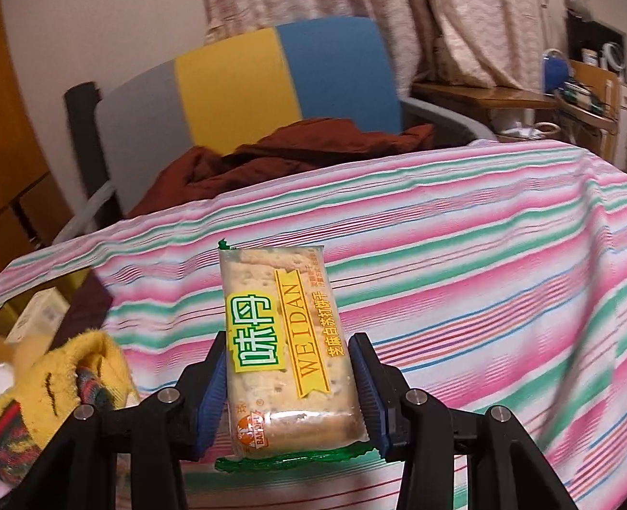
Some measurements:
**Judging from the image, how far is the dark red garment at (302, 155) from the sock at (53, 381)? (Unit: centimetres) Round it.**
57

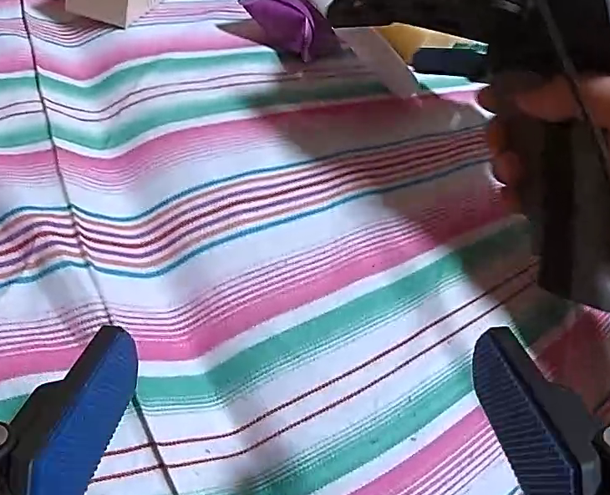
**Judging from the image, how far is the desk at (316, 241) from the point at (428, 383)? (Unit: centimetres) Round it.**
8

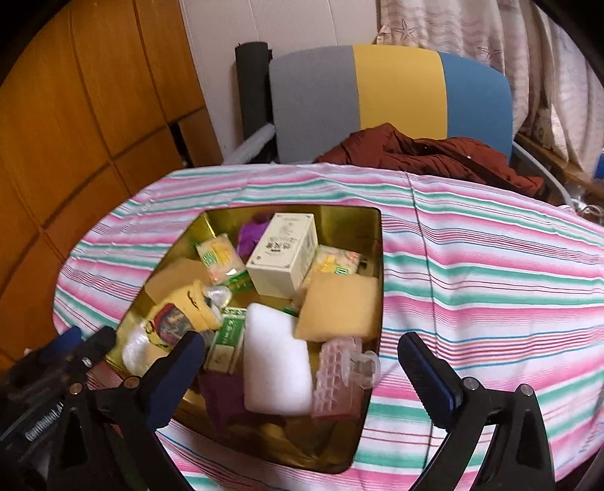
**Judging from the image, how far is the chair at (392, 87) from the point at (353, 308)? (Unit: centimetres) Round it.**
93

